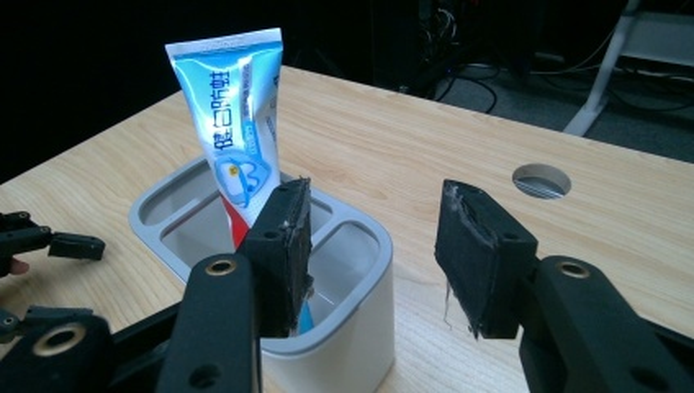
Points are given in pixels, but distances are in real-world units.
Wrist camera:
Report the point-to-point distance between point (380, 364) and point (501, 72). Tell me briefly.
roughly 187.6 cm
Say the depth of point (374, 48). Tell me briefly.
Maybe 135.6 cm.
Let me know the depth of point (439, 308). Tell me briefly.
Estimated at 25.4 cm.
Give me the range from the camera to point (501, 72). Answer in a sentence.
I'd estimate 176.9 cm.
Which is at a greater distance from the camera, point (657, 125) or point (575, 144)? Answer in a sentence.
That would be point (657, 125).
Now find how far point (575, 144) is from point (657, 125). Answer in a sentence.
It's about 141.1 cm.
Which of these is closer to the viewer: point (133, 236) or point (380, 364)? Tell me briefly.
Going with point (380, 364).
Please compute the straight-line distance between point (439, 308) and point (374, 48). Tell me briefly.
Somewhere around 127.8 cm.
